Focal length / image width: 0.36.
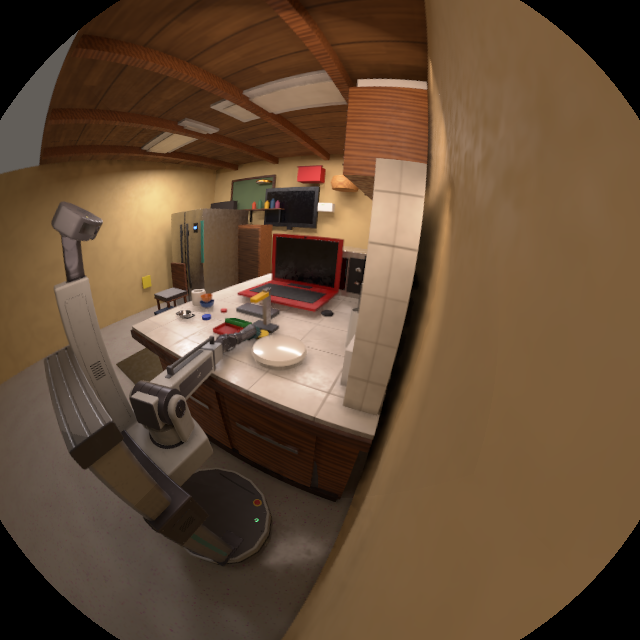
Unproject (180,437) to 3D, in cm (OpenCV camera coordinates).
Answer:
(-41.9, 35.3, 53.0)

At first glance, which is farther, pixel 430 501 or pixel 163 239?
pixel 163 239

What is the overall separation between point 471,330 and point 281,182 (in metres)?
4.728

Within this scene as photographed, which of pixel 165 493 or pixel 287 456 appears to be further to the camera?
pixel 287 456

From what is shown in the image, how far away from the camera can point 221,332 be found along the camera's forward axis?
124.2 centimetres

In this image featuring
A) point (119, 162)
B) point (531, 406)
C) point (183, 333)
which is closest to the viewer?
point (531, 406)

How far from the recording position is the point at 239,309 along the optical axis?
158.2 cm

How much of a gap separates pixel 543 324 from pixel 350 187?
3791 mm

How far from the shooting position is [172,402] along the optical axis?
502mm

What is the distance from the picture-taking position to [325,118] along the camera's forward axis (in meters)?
1.985

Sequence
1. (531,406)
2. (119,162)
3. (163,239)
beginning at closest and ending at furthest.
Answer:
(531,406) < (119,162) < (163,239)

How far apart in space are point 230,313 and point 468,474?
1649 millimetres

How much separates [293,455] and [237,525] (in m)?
0.527

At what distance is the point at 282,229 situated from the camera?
4.294m

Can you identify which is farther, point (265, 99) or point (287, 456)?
point (265, 99)

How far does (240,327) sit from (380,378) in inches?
36.28

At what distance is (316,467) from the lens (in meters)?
1.107

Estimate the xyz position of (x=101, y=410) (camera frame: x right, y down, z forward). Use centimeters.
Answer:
(-38.2, 15.8, 24.3)

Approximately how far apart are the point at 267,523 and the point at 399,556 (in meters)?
1.119

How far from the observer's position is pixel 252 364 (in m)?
1.037

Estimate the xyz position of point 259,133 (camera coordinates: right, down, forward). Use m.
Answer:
(-0.880, -2.713, 2.445)

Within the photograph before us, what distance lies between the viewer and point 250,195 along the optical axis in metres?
4.209

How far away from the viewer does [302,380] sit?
3.170 feet
